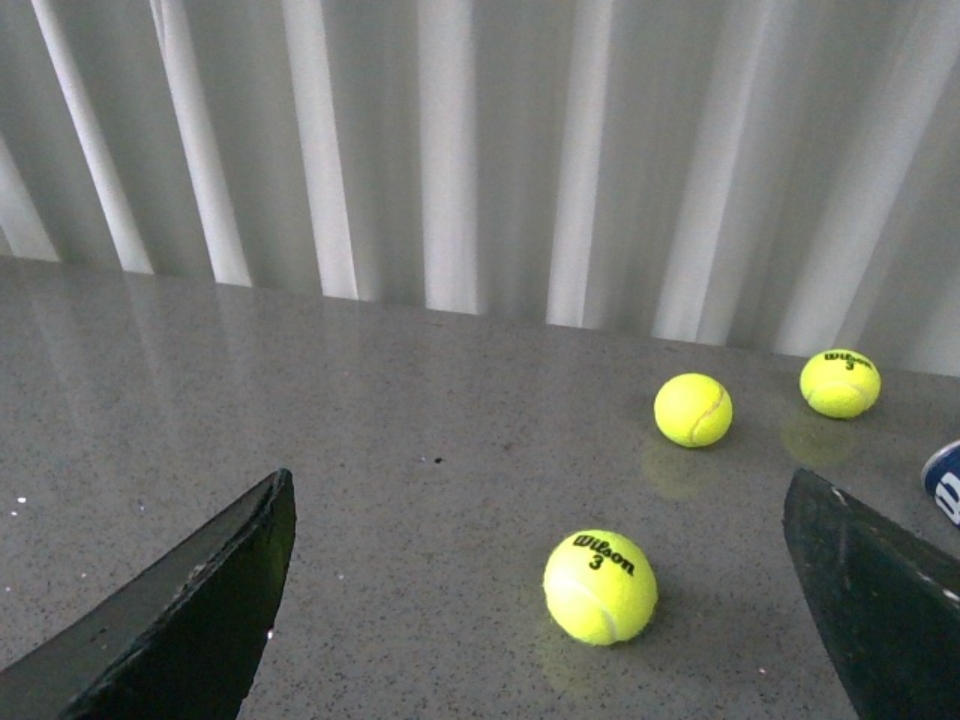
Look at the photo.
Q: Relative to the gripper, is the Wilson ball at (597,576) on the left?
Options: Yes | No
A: No
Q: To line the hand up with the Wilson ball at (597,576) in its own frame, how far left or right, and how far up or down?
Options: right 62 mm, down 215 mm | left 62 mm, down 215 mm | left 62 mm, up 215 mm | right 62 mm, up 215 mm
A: right 62 mm, down 215 mm
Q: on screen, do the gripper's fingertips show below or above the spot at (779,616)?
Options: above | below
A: above
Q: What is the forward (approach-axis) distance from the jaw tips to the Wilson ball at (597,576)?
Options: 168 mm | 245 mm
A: 168 mm
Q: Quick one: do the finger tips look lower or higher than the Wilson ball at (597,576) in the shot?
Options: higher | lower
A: higher
